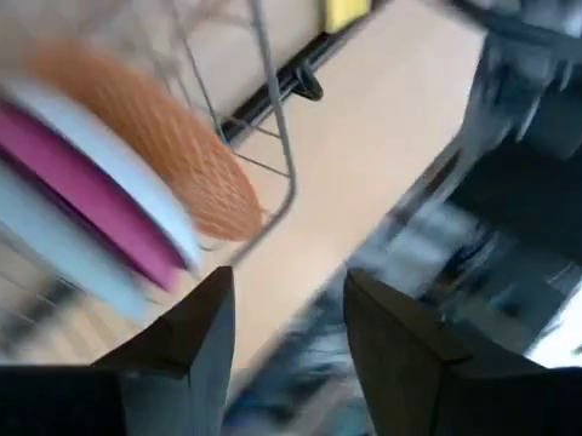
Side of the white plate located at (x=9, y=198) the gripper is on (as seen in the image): right
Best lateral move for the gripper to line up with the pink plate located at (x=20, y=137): left.
